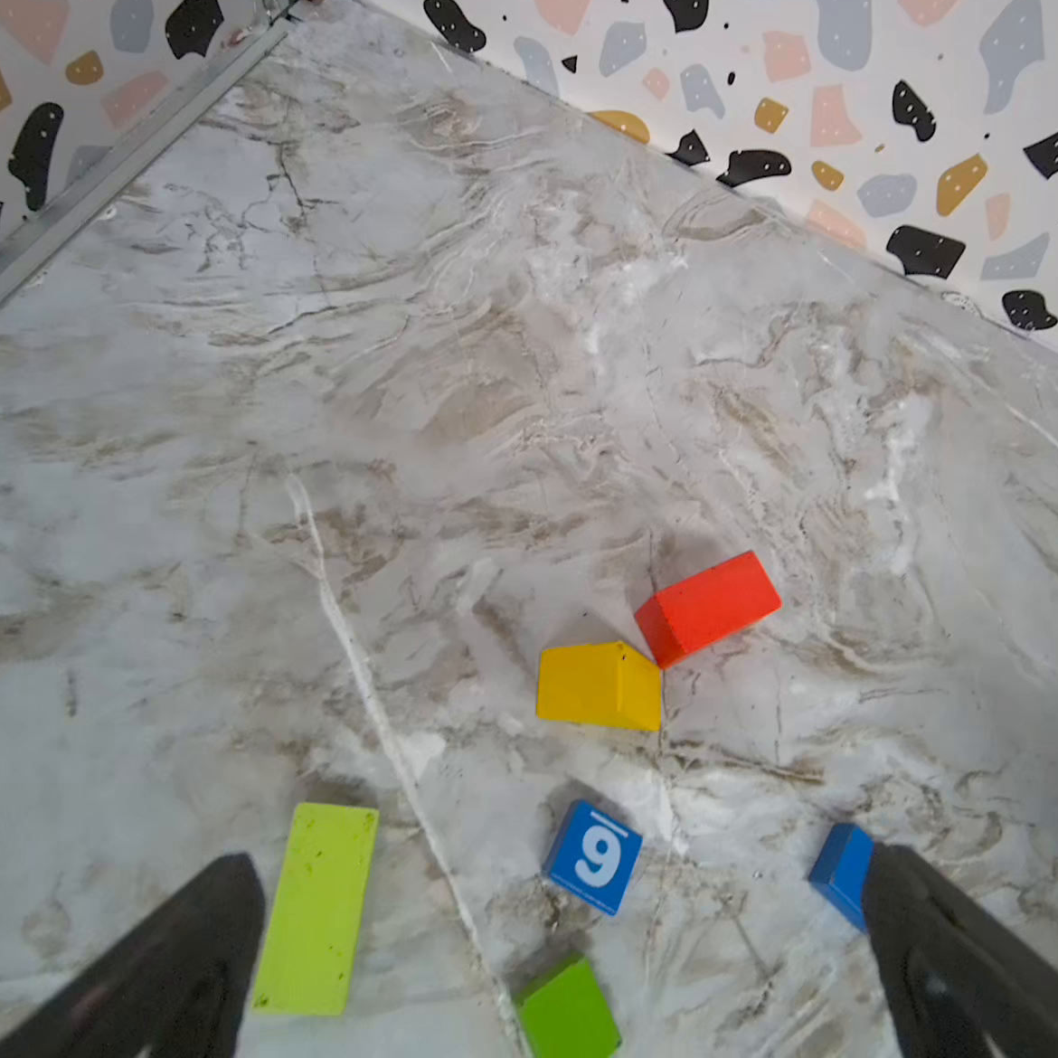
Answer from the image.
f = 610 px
[request] Does the light blue block at pixel 592,856 have a width smaller than 0.8 inches?
[reply] No.
[request] Where is the lime-green brick at pixel 321,886 relative to the green cube at pixel 562,1010 in the image, left or right?
[reply] Left.
[request] Is the lime-green brick at pixel 321,886 on the right-hand or left-hand side of the light blue block at pixel 592,856 in this picture?
[reply] Left.
